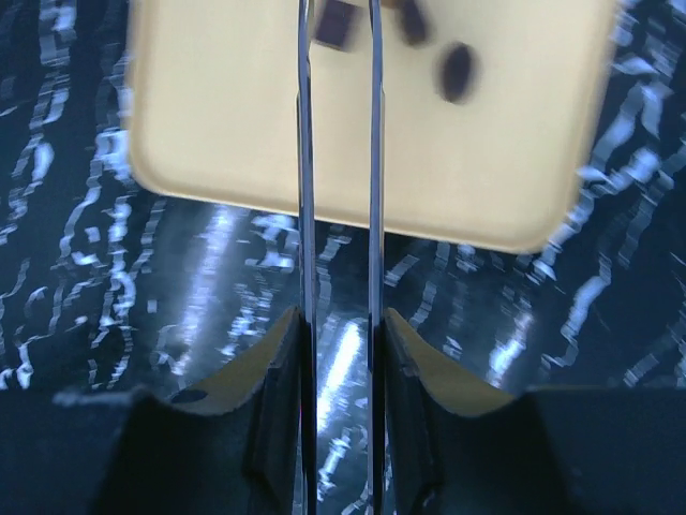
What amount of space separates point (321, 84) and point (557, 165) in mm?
170

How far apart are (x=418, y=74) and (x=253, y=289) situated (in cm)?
18.9

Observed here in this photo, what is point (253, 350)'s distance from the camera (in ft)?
0.337

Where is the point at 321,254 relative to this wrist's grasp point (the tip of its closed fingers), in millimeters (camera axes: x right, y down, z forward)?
(-17, -25, 155)

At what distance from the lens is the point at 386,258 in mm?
301

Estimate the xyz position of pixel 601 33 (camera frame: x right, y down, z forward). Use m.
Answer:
(0.165, -0.148, 0.269)

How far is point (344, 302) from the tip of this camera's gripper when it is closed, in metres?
0.159

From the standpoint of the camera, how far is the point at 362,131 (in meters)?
0.288

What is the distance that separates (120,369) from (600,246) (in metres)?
0.369

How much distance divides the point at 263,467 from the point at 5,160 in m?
0.359

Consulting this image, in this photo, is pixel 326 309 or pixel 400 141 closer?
pixel 400 141

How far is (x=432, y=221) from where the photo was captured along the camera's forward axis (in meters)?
0.293

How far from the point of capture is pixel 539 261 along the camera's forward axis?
0.295 m

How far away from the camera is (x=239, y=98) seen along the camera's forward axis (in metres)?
0.289

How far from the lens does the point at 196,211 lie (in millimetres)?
305

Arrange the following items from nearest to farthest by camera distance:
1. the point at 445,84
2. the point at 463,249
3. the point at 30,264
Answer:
the point at 445,84 → the point at 463,249 → the point at 30,264

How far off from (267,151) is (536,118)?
18.4 centimetres

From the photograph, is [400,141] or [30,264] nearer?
[400,141]

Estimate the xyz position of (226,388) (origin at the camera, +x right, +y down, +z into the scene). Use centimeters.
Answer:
(-2.3, 2.4, 7.8)

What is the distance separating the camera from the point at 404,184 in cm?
29.1

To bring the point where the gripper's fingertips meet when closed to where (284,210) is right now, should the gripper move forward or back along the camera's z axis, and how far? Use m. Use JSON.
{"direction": "forward", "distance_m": 0.145}

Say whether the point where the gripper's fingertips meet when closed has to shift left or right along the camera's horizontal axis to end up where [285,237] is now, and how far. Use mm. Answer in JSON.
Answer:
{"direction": "left", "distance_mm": 43}

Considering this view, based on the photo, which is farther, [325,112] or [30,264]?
[30,264]

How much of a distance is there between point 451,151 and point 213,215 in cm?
17.4

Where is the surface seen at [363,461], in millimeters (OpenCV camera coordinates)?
(13, 155, 325)

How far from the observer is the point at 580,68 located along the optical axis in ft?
0.898

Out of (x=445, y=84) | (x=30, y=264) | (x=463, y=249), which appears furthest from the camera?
(x=30, y=264)
